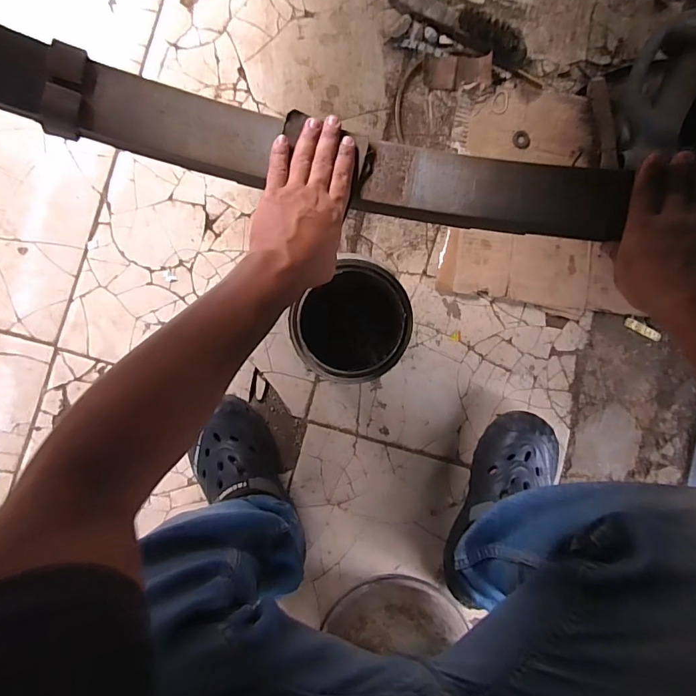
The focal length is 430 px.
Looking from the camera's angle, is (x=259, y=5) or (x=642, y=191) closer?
(x=642, y=191)

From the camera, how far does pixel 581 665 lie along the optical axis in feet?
1.047

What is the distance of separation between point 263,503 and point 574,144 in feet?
2.361

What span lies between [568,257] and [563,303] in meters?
0.076

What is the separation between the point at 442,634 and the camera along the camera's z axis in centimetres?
57.0

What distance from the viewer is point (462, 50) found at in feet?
2.189

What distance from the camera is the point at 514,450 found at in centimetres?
62.4

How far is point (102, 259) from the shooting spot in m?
0.680

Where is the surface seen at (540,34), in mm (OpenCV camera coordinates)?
(310, -508, 664)

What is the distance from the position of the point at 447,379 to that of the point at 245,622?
45.3 cm

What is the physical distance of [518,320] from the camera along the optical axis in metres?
0.691

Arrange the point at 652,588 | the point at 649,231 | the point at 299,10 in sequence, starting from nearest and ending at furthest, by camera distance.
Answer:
1. the point at 652,588
2. the point at 649,231
3. the point at 299,10

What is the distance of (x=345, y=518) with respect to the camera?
67.2 centimetres

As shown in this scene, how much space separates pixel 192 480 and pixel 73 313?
0.323 metres

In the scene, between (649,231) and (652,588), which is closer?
(652,588)

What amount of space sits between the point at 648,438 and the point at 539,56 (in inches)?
25.00

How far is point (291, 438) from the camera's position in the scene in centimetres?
68.0

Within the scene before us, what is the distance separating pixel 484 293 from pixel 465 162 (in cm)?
29.3

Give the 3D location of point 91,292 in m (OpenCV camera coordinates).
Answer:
(-0.406, -0.090, 0.679)

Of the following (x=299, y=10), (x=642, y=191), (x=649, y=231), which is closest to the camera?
(x=649, y=231)

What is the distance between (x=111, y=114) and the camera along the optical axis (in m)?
0.370

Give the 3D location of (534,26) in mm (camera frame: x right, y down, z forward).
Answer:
(302, -521, 664)

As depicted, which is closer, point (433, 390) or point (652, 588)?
point (652, 588)
